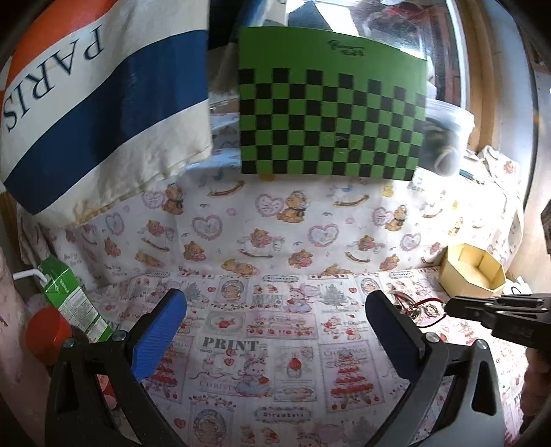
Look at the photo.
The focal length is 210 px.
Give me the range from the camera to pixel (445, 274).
Along the camera's viewing axis, pixel (445, 274) is 22.6 cm out.
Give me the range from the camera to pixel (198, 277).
Along the camera's viewing axis, pixel (198, 277) is 26.4 cm out.
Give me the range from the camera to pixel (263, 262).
Along the camera's viewing axis, pixel (263, 262) is 25.8 cm out.
